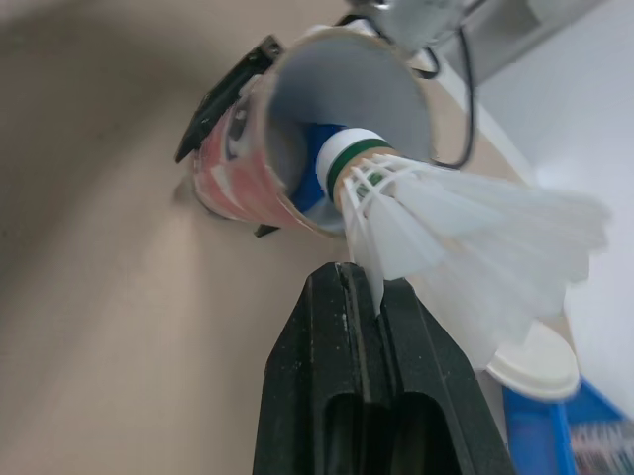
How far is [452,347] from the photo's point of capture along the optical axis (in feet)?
0.211

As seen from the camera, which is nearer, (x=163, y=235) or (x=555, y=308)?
(x=555, y=308)

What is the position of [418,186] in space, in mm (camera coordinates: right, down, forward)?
(21, -11, 83)

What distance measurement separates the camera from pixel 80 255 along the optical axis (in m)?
0.175

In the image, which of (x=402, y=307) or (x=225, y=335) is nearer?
(x=402, y=307)

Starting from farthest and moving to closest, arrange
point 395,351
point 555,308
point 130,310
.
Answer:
point 130,310 → point 555,308 → point 395,351

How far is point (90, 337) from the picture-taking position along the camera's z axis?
0.167 m

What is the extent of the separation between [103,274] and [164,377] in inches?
2.21

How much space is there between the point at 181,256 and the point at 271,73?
120 millimetres

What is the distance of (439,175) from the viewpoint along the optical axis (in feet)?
0.276

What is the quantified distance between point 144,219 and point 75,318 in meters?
0.059

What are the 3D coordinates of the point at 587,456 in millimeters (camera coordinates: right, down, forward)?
(284, 231, 406)

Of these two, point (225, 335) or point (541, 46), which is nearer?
point (225, 335)

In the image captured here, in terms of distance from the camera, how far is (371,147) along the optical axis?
0.108 meters

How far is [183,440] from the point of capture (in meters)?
0.178

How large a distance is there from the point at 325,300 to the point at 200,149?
0.528 feet

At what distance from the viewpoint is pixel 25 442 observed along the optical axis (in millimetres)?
141

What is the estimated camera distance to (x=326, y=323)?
0.066 metres

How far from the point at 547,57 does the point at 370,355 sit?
38.23 inches

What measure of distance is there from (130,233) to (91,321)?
1.85 inches

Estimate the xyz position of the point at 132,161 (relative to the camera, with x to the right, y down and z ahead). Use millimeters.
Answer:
(-101, -42, 209)

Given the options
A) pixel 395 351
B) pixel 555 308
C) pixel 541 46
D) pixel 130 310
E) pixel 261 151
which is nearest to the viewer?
pixel 395 351

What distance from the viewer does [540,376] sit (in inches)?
14.38
